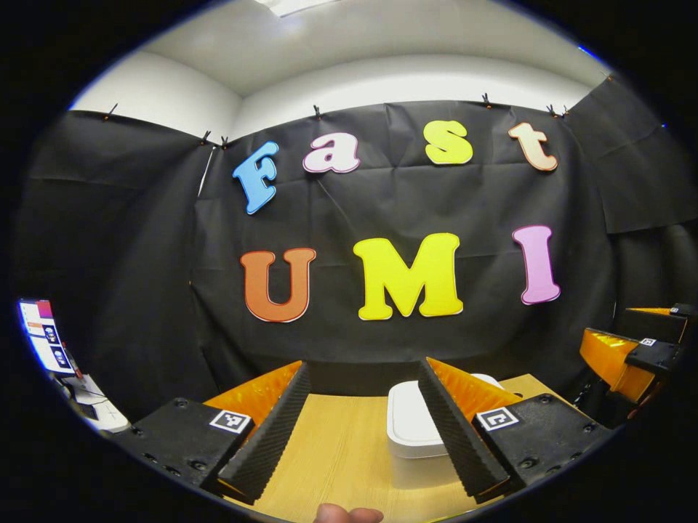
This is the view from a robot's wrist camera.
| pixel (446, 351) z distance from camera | 646 millimetres |
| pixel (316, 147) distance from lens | 806 millimetres |
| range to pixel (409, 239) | 687 millimetres |
